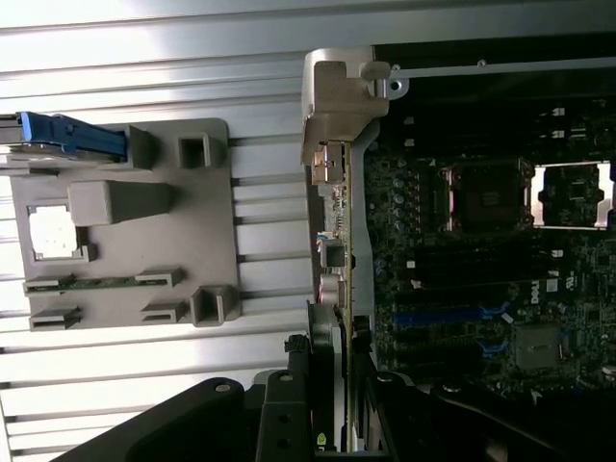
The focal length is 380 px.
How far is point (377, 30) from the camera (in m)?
0.37
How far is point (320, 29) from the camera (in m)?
0.37
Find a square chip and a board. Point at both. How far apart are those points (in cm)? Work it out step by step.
Square chip: pixel (54, 234), depth ≈ 36.8 cm
Board: pixel (462, 290), depth ≈ 38.4 cm
Difference in the image plane ≈ 40.9 cm
Depth difference = 38.4 - 36.8 = 1.6 cm
Total distance = √(difference in the image plane² + depth difference²) = √(40.9² + 1.6²) = 40.9 cm
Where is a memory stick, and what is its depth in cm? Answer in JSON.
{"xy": [91, 283], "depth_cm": 37.8}
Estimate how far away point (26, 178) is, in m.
0.37
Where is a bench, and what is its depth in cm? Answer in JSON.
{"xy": [145, 59], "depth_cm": 36.7}
